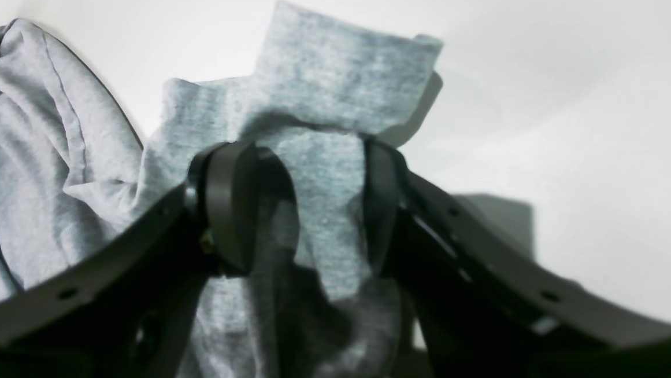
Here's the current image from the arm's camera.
Find the distance between point (x=508, y=87) and the camera. (Unit: centimeters) No need to be exact. Tell me briefly.
11 centimetres.
Depth reading at point (x=594, y=190) in centimeters? No need to be exact. Tell me briefly.
It's 10 centimetres away.
Compute the norm of the vector from point (x=594, y=190) to point (x=478, y=68). (Unit: centimeters) No need to be exact. Tell me briefly.
About 6 centimetres.
What's the depth to point (x=478, y=68) in centimeters? No need to be exact. Tell me briefly.
12 centimetres, roughly.
Estimate the distance between the camera and point (x=519, y=83). (Unit: centimeters) No need to be exact. Tell me briefly.
Point (x=519, y=83) sits about 11 centimetres away.
